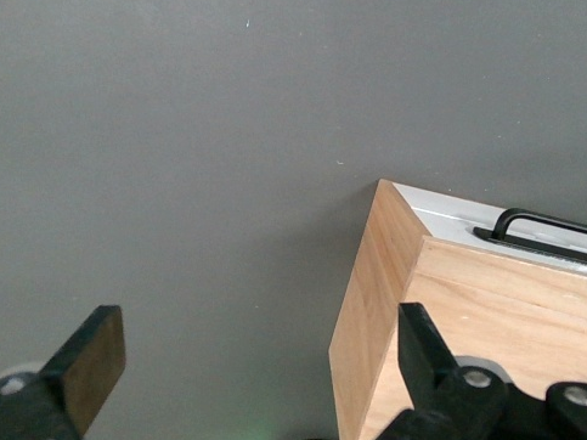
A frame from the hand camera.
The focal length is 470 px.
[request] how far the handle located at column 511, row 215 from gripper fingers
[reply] Estimated at 361 mm.
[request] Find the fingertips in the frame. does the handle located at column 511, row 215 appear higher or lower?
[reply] In the frame, the handle located at column 511, row 215 appears higher than the fingertips.
